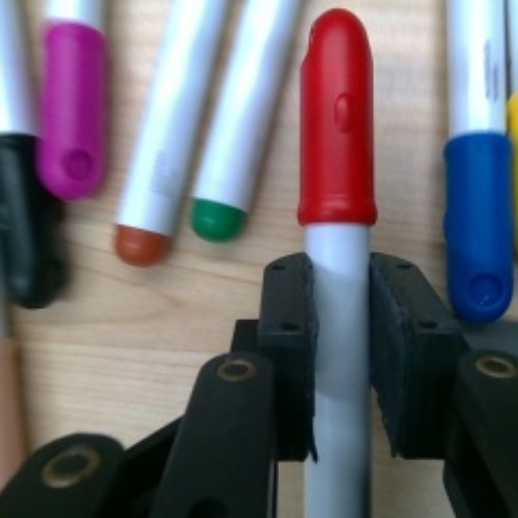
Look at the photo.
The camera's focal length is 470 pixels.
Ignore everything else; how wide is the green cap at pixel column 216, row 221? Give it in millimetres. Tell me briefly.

13 millimetres, roughly.

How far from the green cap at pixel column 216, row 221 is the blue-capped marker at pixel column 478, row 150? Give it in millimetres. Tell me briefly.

69 millimetres or so.

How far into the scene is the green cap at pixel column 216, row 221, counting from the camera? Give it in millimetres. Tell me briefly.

124 millimetres or so.

